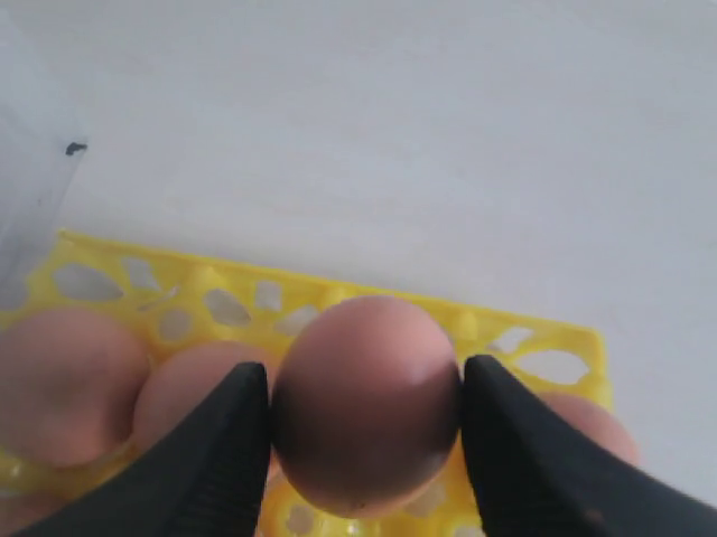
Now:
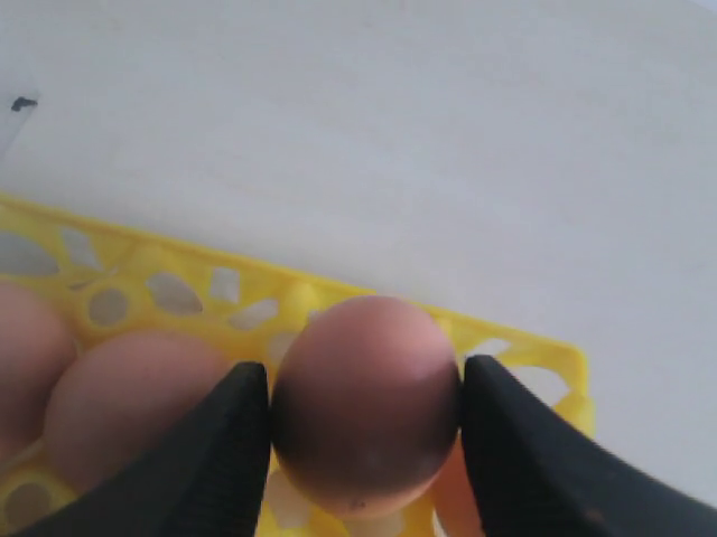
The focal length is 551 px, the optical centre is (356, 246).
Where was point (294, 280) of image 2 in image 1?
[326, 287]
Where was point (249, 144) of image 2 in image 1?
[277, 165]
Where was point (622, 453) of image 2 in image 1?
[649, 425]
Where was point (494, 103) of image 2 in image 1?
[503, 103]
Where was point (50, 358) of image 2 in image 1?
[129, 373]
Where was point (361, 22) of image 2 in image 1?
[370, 40]
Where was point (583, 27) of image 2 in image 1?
[584, 20]
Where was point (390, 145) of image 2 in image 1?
[406, 153]
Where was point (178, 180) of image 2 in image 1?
[217, 204]
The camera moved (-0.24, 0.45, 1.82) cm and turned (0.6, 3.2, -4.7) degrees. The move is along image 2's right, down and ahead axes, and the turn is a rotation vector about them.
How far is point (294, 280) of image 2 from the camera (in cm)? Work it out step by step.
Same point in image 1: (326, 287)
Lens distortion: small
Without the rotation = (326, 287) rotated by (-0.6, -3.2, 4.7) degrees = (291, 289)
Shift in y = 289 - 280 = 9 px, too small to triangulate
Depth ≈ 17.2 cm
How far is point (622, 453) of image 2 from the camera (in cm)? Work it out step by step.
Same point in image 1: (649, 425)
Lens distortion: small
Without the rotation = (649, 425) rotated by (-0.6, -3.2, 4.7) degrees = (596, 448)
Shift in x = 596 - 622 = -26 px
Pixels from centre = 596 - 356 = 240 px
Depth = (focal length · move right - pixels from centre · move ahead) / shift = (551 · (-0.24) - 240 · 1.82) / (-26) = (-132.24 - 436.8) / (-26) = -569.04 / (-26) = 21.9 cm
